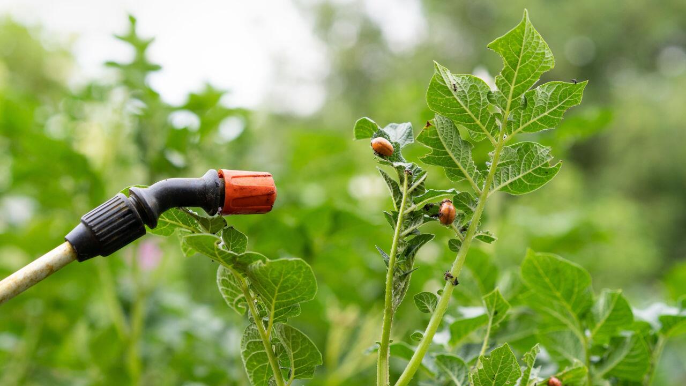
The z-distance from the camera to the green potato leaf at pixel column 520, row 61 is thirty-six centimetres.
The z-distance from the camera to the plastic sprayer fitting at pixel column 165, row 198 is thirty-five centimetres.
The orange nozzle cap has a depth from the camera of thirty-six centimetres.
